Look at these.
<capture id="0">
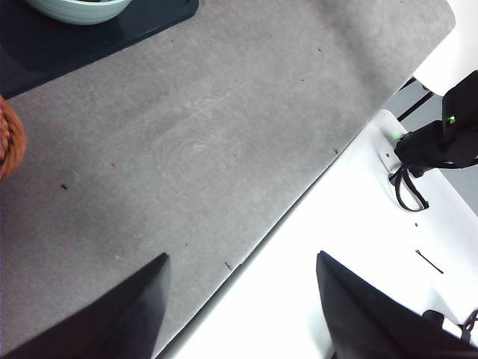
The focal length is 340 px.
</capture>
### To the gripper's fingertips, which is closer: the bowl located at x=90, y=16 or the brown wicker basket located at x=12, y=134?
the brown wicker basket

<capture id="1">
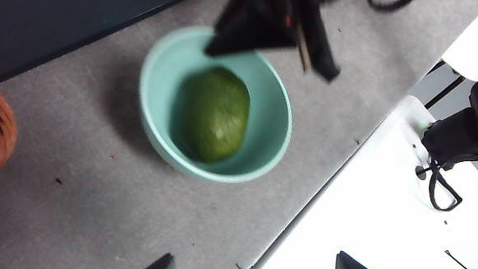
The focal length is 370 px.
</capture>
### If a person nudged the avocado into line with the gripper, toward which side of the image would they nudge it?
right

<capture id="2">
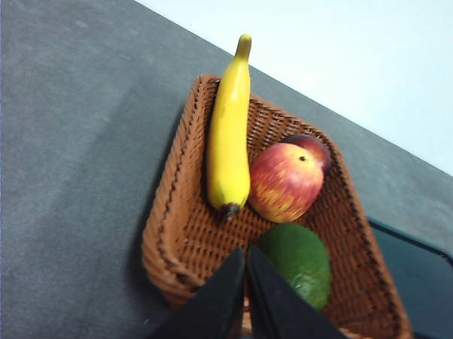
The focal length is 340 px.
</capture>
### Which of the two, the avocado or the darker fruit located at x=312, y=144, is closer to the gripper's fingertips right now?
the avocado

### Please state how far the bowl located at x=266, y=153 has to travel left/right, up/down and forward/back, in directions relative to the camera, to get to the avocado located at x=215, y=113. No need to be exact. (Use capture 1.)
left by 0.04 metres, then up by 0.03 metres, then back by 0.02 metres

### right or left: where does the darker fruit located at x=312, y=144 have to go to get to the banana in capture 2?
left

